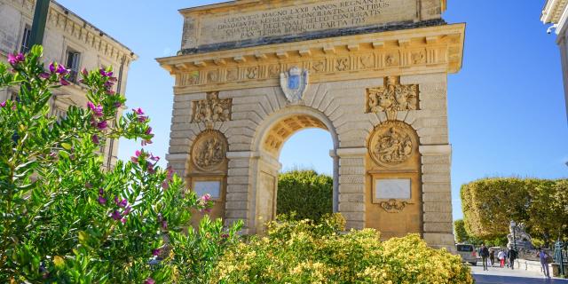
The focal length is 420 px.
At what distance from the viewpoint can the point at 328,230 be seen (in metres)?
6.95

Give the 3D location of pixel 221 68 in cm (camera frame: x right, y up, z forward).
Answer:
(-236, 276, 1600)

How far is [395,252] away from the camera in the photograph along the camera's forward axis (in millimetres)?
6785

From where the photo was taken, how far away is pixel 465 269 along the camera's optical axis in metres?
8.57

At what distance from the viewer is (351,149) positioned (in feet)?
45.2

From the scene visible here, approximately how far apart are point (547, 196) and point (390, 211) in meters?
21.9

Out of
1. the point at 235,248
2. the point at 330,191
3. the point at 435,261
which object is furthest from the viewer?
the point at 330,191

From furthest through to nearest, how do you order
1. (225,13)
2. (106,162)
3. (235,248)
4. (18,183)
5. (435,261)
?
(106,162) > (225,13) > (435,261) > (235,248) > (18,183)

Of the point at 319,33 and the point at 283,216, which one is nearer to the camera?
the point at 283,216

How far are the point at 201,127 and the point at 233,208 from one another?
3366 mm

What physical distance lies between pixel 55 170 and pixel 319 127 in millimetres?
13281

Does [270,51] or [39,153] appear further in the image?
[270,51]

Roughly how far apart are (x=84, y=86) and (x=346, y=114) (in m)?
15.6

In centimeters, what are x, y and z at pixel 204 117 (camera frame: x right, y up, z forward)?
(-298, 92, 1592)

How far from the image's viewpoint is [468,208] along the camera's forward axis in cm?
3509

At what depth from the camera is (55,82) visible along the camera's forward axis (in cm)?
342

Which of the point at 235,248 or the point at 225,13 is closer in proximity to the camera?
the point at 235,248

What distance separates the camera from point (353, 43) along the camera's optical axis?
13945 mm

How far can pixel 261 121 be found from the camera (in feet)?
49.6

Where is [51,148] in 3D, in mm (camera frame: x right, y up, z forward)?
(-1773, -51, 3227)

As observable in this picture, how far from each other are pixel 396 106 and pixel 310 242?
9.08 metres

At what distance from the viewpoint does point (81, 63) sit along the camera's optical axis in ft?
73.3

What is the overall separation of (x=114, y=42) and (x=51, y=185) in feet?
79.2
